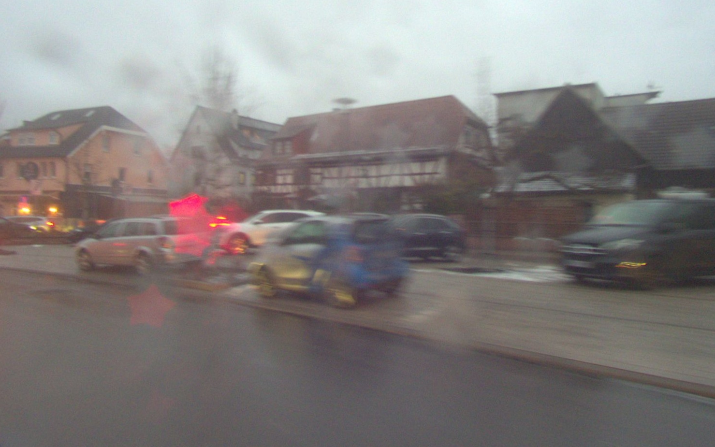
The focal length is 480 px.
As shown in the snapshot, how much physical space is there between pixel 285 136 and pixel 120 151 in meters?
17.5

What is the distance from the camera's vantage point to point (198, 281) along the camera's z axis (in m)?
10.5

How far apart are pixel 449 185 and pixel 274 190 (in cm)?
1865

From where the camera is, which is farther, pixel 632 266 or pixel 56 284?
pixel 56 284

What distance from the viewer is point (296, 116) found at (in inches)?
1801

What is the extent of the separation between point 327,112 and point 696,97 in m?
28.6

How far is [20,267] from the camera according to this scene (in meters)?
14.9

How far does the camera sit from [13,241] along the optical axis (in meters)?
24.6

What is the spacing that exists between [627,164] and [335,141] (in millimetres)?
22481

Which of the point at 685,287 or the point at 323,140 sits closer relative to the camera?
the point at 685,287

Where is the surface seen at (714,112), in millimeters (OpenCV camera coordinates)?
(24645, -7445, 32448)

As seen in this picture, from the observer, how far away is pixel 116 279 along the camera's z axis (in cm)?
1195

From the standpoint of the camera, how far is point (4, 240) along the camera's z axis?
24473mm

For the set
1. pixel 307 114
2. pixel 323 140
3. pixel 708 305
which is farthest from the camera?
pixel 307 114

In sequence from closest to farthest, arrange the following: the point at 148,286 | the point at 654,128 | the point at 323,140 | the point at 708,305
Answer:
the point at 708,305 < the point at 148,286 < the point at 654,128 < the point at 323,140

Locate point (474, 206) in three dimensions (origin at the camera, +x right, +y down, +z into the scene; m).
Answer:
(5.78, -0.82, 23.68)

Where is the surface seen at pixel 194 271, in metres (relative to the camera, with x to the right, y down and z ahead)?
(-3.63, 1.05, 10.89)

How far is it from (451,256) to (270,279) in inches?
313

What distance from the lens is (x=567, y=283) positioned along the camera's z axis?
9.80m

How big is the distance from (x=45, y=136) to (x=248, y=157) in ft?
134

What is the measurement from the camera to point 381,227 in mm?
8623

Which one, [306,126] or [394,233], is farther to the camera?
[306,126]

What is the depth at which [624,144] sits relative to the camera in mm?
26193
